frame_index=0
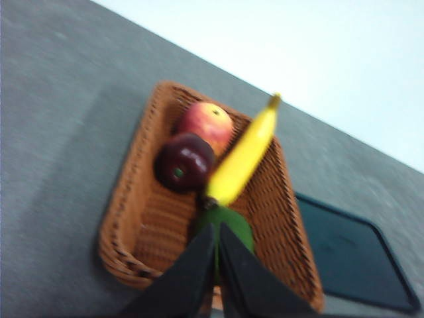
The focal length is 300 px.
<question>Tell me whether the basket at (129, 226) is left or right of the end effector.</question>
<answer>Left</answer>
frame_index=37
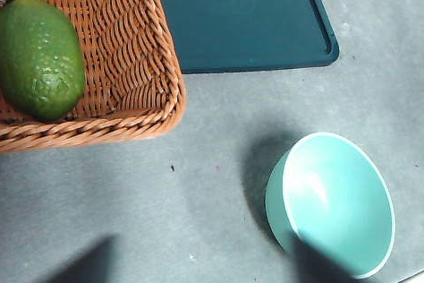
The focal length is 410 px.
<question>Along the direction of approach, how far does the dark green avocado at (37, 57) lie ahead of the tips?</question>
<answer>0.139 metres</answer>
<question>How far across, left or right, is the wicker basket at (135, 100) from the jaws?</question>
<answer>Left: 0.052 metres</answer>
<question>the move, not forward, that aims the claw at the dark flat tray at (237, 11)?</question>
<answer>Right: 0.035 metres; up: 0.054 metres</answer>
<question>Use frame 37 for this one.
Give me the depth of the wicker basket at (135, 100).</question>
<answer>0.302 metres</answer>
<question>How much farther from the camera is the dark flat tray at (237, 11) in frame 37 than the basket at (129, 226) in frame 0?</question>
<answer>0.186 metres</answer>
